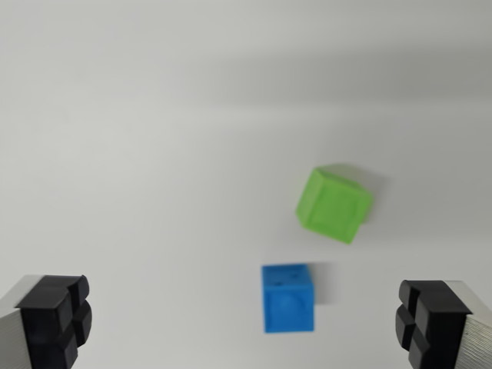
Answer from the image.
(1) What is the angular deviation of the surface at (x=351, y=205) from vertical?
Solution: 88°.
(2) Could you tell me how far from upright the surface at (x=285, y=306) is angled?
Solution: 89°.
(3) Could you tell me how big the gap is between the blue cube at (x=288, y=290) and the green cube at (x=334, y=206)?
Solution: 0.053 metres.
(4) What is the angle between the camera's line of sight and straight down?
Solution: 12°.
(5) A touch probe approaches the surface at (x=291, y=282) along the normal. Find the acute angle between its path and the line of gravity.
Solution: 86°.
